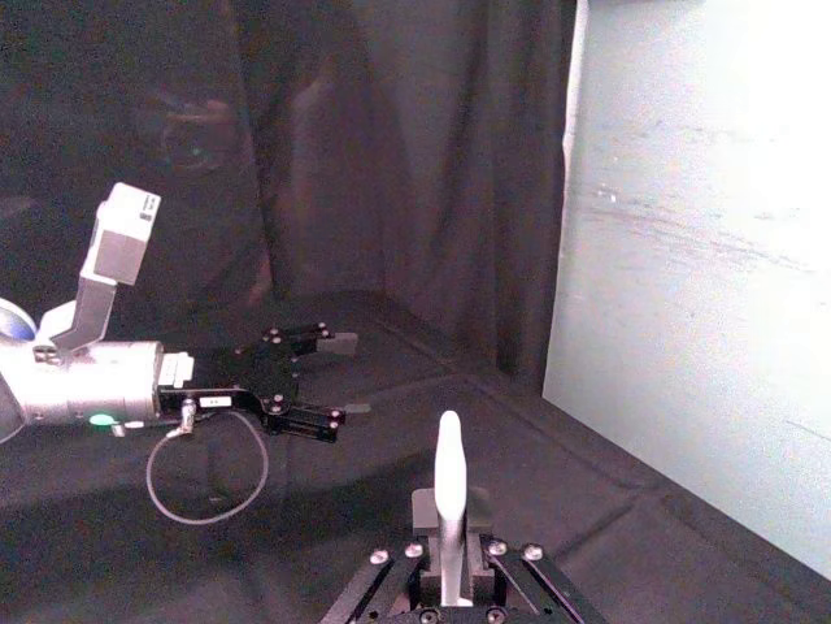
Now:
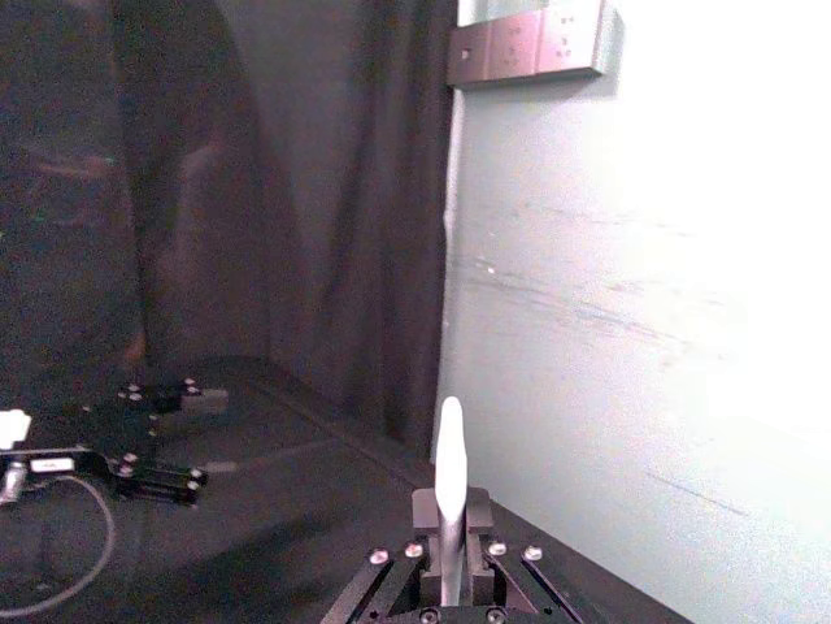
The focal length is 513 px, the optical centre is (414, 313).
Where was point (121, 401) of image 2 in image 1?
[265, 344]
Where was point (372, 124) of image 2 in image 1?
[484, 41]
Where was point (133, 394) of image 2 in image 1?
[274, 337]
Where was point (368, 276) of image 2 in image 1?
[480, 207]
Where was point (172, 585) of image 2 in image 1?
[317, 507]
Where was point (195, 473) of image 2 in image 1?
[334, 414]
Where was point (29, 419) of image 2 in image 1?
[192, 360]
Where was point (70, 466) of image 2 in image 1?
[230, 403]
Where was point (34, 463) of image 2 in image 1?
[202, 400]
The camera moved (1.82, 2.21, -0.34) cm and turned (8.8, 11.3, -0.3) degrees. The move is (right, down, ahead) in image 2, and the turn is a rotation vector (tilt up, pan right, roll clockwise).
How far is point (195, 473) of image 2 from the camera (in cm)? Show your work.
In image 1: (334, 414)
Lens distortion: small
With the camera's turn undone = (334, 414) rotated by (-8.8, -11.3, 0.3) degrees = (218, 507)
Shift in y = 507 - 473 = 34 px
Pixels from centre = 507 - 313 = 194 px
Depth = (focal length * move down - pixels from centre * move ahead) / shift = (513 * 2.21 - 194 * (-0.34)) / 34 = (1133.73 - (-65.96)) / 34 = 1199.69 / 34 = 35.3 cm
